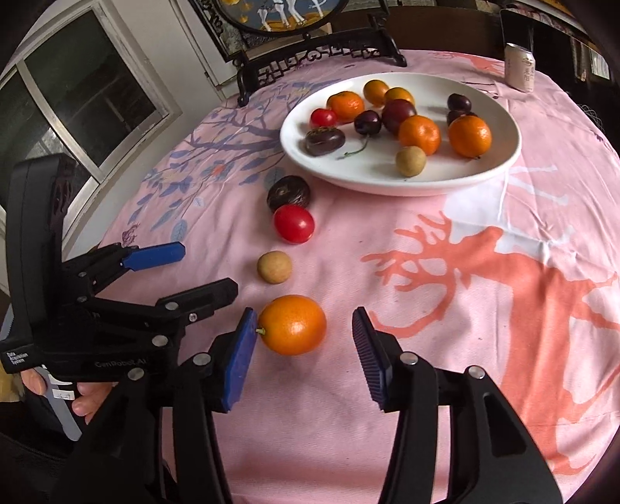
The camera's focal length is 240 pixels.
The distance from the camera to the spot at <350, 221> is 18.2 centimeters.
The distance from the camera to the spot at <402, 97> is 20.1 centimeters.
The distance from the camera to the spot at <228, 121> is 43.4 centimeters.
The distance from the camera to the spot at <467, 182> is 12.4 centimeters.
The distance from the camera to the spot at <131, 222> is 33.8 centimeters.
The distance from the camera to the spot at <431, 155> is 18.4 centimeters.
